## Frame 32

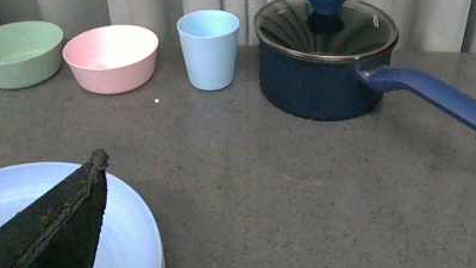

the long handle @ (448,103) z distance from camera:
0.40 m
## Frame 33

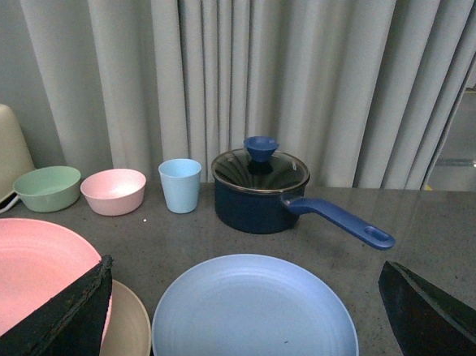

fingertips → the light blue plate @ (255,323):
0.31 m
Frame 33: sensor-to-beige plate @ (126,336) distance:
0.35 m
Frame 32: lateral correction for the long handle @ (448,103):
right
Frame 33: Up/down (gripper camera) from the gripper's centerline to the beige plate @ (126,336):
down
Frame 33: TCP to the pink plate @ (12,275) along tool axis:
0.19 m
